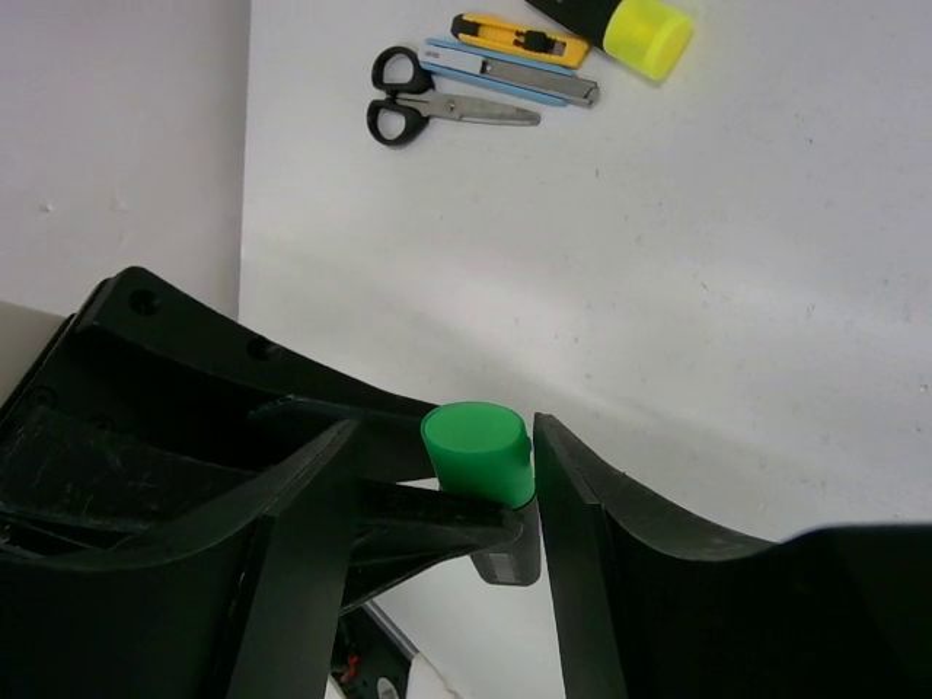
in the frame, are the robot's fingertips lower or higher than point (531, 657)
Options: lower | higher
higher
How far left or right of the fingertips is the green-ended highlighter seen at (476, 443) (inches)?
Right: 0.3 in.
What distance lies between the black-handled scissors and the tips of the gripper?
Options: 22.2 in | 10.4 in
10.4 in
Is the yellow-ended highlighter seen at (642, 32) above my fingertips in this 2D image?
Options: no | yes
yes
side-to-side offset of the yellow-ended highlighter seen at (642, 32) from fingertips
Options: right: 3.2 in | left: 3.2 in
right: 3.2 in
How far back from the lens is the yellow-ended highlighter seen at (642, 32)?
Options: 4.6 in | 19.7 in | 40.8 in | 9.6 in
9.6 in
